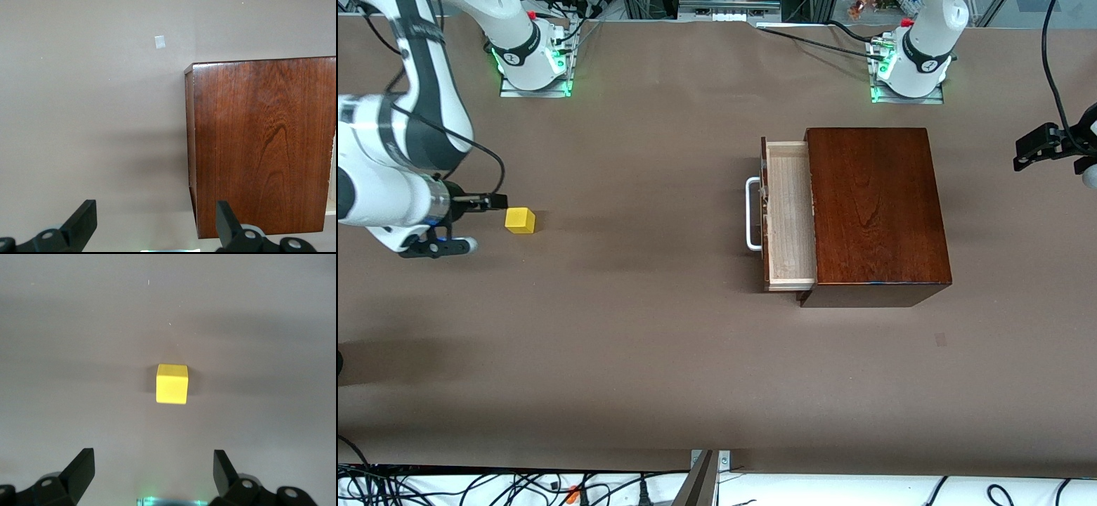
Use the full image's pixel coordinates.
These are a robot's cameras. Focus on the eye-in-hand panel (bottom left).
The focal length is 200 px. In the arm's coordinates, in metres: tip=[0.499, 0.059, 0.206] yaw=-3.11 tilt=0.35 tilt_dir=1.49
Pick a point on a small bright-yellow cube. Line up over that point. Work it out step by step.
Small bright-yellow cube: at (171, 384)
Going straight down, the gripper lands at: (166, 360)
Offset right in the image ≈ 0.010 m
Offset up in the image ≈ -0.019 m
Image right, in the arm's axes = (cos(yaw), sin(yaw)) = (cos(-3.11), sin(-3.11)) = (-1.000, -0.032)
Image up, in the arm's axes = (-sin(yaw), cos(yaw)) = (0.032, -1.000)
Move = offset right × image right + offset up × image up = 0.010 × (-1.000, -0.032) + (-0.019) × (0.032, -1.000) = (-0.011, 0.019) m
New position = tip + move = (0.499, 0.059) + (-0.011, 0.019) = (0.488, 0.078) m
Length of the move = √((-0.011)² + 0.019²) = 0.022 m
Lined up already (within 0.02 m)? 0.022 ≥ 0.02, so no
